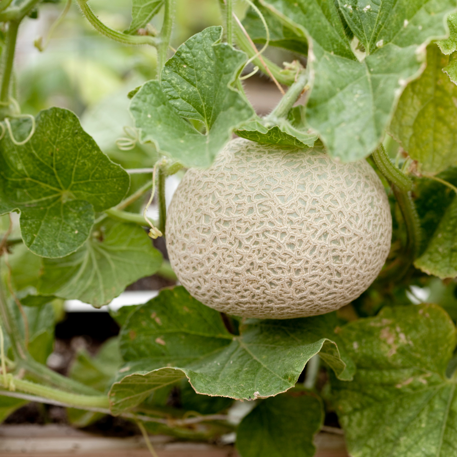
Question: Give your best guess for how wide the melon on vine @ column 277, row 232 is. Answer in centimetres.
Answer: 13.2 centimetres or so.

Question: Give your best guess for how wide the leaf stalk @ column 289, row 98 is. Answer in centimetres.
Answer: 0.8 centimetres or so.

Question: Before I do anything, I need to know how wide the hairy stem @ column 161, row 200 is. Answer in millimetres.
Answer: Roughly 5 millimetres.

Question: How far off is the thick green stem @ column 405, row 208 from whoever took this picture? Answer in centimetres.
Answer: The thick green stem @ column 405, row 208 sits about 51.7 centimetres away.

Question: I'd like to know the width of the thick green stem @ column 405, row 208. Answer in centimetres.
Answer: That'd be about 1.0 centimetres.

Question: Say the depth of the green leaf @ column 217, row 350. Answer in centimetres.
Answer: It's about 53.1 centimetres away.

